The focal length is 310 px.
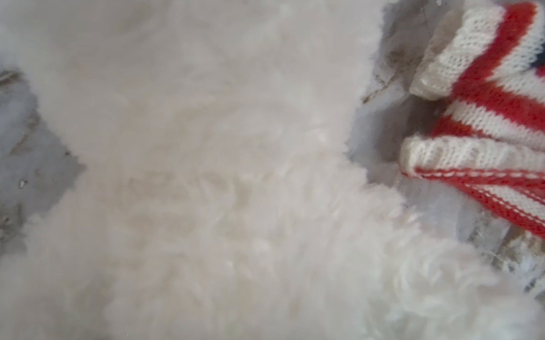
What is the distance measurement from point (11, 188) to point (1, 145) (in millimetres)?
19

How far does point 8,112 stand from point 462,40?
183mm

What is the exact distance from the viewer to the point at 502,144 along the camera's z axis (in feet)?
0.397

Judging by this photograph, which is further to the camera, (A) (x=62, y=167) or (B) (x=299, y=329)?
(A) (x=62, y=167)

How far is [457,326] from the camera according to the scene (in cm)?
7.7

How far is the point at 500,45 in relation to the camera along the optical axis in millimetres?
118

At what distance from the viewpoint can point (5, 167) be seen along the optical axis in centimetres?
12.0

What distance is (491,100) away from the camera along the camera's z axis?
12.3 cm

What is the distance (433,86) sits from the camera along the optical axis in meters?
0.134

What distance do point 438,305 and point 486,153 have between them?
65mm

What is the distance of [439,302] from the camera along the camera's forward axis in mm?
78

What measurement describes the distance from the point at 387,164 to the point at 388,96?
1.17 inches

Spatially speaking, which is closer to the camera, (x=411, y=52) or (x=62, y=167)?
(x=62, y=167)

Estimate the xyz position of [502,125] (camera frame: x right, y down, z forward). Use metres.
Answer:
(0.083, -0.015, 0.125)

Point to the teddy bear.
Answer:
(202, 170)

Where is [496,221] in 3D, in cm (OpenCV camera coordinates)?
(10.4, 2.3, 16.0)

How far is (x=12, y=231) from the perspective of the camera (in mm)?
120
